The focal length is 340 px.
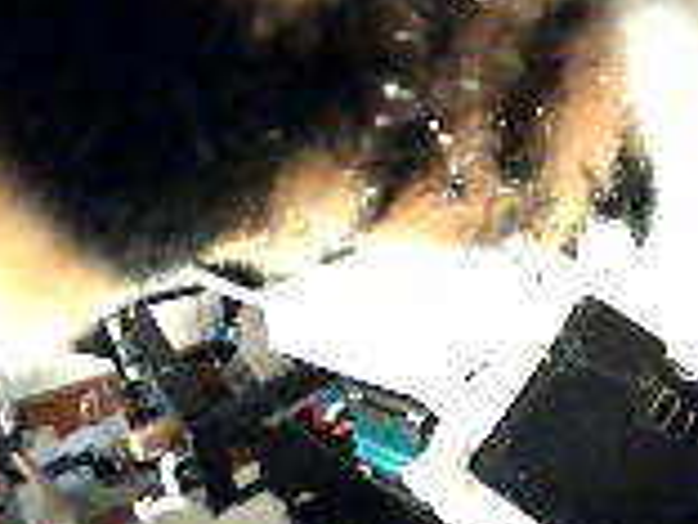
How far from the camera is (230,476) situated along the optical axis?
0.913 meters

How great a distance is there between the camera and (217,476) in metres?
0.865

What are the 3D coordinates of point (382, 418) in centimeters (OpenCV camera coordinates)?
(4.2, 21.8, 44.2)

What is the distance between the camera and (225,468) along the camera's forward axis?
88.8cm

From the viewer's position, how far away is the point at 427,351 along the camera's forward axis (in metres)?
0.309

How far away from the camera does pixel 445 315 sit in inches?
11.33

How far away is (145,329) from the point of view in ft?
3.736

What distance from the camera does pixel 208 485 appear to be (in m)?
0.839

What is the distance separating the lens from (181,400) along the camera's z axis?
855mm

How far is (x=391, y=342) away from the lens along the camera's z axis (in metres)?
0.339
